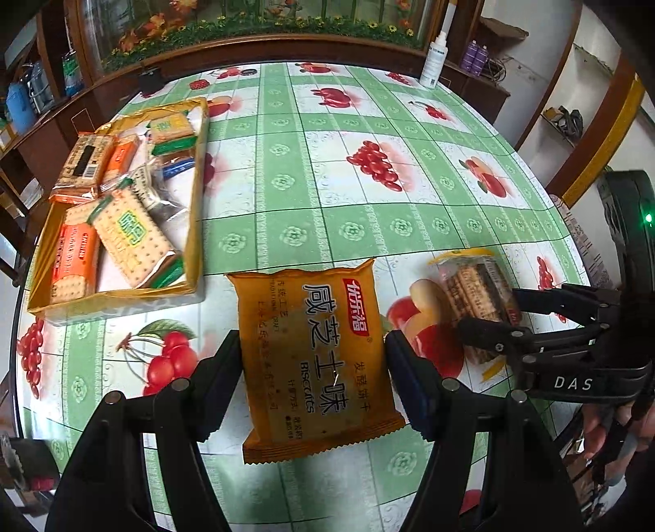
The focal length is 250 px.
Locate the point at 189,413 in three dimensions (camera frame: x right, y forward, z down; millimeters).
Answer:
(-40, 63, 46)

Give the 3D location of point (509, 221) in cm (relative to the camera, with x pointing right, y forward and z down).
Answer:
(25.1, 25.2, -6.1)

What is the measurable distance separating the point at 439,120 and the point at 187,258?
457 mm

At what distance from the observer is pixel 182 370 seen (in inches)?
5.83

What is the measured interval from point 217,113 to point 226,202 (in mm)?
202

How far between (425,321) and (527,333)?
88mm

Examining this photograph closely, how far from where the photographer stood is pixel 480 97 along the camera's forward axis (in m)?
0.976

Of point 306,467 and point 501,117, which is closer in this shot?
point 306,467

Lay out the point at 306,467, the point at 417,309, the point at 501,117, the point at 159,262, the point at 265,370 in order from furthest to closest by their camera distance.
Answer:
the point at 501,117, the point at 417,309, the point at 159,262, the point at 306,467, the point at 265,370

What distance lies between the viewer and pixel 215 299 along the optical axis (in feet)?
0.579

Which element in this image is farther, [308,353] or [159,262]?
[159,262]

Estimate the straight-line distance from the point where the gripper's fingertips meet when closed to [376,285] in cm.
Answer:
8.2

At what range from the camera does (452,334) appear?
0.580 feet

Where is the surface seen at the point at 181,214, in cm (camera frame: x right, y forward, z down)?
(-12.5, 21.0, -5.0)

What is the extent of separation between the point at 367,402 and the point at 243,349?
0.200ft

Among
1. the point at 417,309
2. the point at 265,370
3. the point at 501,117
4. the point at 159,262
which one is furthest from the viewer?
the point at 501,117

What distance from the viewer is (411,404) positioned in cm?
7.7

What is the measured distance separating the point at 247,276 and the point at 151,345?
0.113 metres

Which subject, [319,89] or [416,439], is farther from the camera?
[319,89]

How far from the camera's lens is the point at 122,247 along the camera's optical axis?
154 millimetres

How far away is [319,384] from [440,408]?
5.4 cm

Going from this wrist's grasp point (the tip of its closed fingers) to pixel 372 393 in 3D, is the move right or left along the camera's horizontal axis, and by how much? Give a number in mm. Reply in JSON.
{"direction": "right", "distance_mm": 27}

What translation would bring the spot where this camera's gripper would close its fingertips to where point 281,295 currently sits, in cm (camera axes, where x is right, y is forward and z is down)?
(-1.5, -1.9, -2.3)

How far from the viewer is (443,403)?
65mm

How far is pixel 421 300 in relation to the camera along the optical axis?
0.621ft

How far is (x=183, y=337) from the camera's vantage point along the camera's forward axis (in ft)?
0.524

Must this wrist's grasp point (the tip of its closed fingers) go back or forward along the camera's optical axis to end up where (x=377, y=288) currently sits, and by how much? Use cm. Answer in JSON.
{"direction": "forward", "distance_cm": 6.1}
